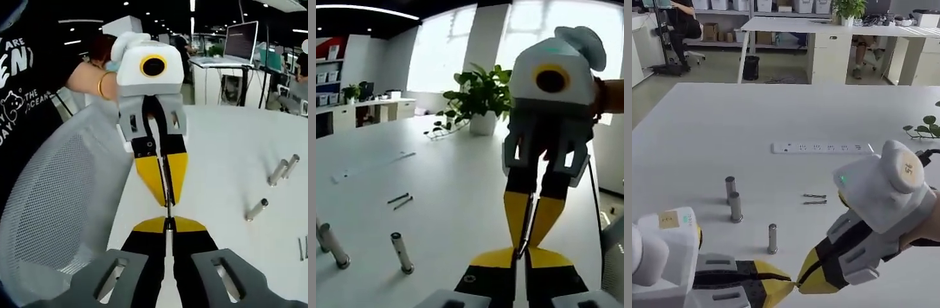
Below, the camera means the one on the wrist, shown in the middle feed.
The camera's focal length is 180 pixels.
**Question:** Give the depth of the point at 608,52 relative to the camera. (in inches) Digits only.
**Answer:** 62.8

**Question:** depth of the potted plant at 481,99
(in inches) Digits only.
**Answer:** 32.0

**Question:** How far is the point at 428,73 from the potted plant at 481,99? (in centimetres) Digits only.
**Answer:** 336.2

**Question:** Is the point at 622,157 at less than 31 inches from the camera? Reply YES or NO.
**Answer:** NO.

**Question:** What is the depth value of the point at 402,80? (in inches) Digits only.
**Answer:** 164.9

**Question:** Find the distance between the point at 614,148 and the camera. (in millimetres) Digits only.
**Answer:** 1773

